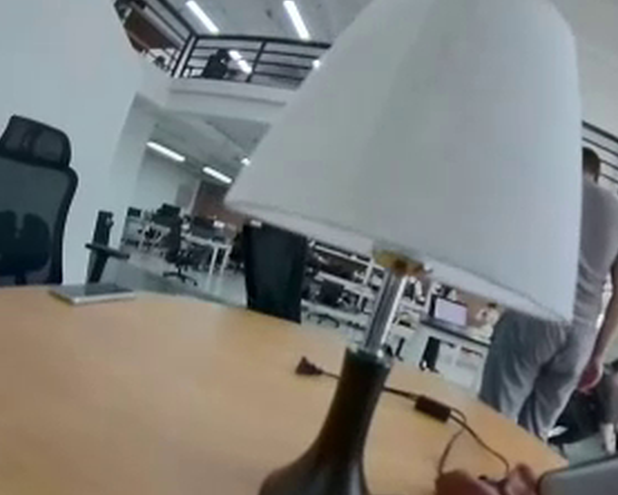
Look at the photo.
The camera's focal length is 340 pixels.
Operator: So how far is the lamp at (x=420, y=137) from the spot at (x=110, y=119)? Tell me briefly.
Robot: Looks like 128.9 inches.
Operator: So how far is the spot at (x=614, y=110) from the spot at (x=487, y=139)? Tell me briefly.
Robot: Looks like 184.1 inches.
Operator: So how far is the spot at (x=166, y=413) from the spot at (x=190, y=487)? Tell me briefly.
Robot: Looks like 4.2 inches.
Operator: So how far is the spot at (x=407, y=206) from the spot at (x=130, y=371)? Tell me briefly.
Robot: Looks like 15.0 inches.
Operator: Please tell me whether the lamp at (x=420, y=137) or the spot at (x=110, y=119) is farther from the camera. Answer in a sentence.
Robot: The spot at (x=110, y=119) is further.
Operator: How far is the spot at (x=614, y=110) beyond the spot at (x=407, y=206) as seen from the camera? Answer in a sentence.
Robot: My estimate is 110.7 inches.
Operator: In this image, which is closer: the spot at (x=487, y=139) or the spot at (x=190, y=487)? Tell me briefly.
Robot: The spot at (x=487, y=139), it seems.
